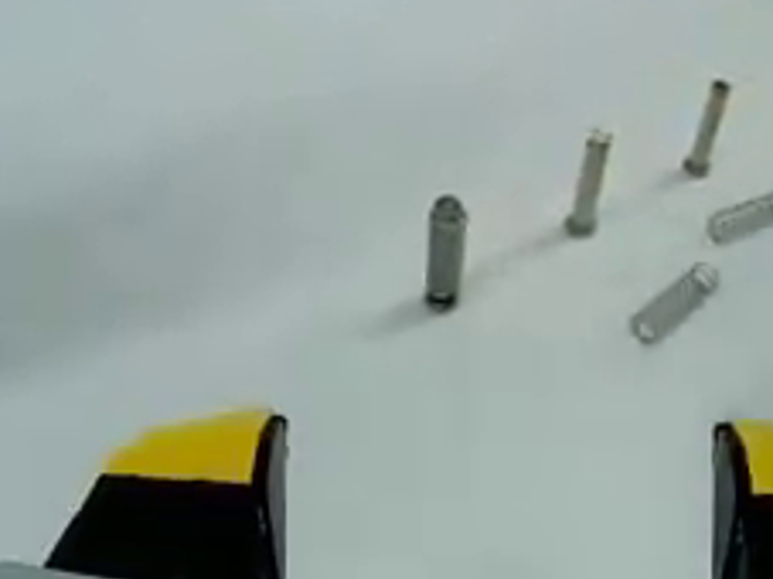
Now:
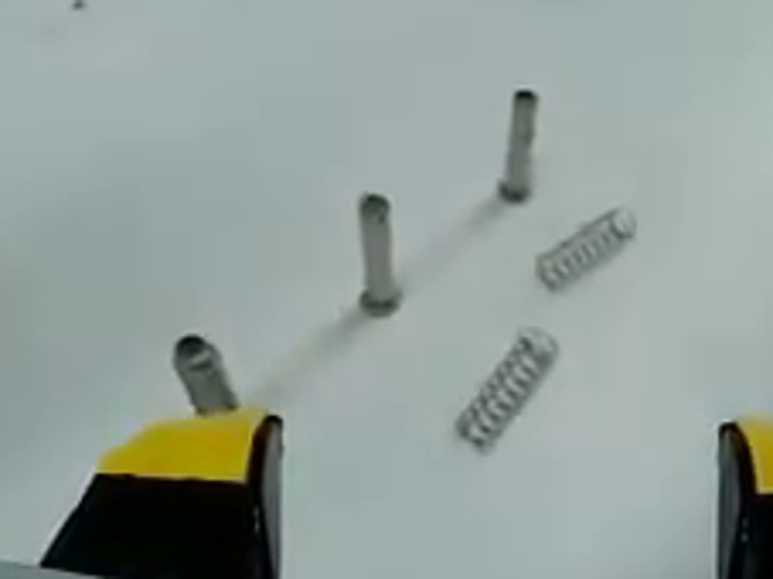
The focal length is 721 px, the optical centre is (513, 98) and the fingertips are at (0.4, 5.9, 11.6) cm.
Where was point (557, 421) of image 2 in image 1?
[711, 338]
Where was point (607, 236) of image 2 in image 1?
[767, 212]
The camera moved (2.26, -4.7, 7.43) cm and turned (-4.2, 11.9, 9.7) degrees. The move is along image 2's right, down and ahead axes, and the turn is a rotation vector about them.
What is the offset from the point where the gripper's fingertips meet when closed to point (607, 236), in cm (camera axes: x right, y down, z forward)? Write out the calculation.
Match in image 1: (767, 212)
Lens distortion: small
Without the rotation = (767, 212) rotated by (4.2, -11.9, -9.7) degrees = (618, 125)
Disparity in y = 125 - 236 = -111 px
Pixels from centre = 125 - 98 = 27 px
Depth = (focal length × move down - pixels from centre × move ahead) / disparity = (721 × (-4.7) - 27 × 7.43) / (-111) = (-3388.7 - 200.61) / (-111) = -3589.31 / (-111) = 32.3 cm
Right of the camera = (x - centre x) × depth / focal length = (607 - 513) × 32.3 / 721 = 4.2 cm
Down from the camera = (y - centre y) × depth / focal length = (236 - 98) × 32.3 / 721 = 6.2 cm
Offset = (right, down, depth) - fingertips = (4.2, 6.2, 32.3) - (0.4, 5.9, 11.6) = (3.8, 0.3, 20.7) cm
Between the fingers? no
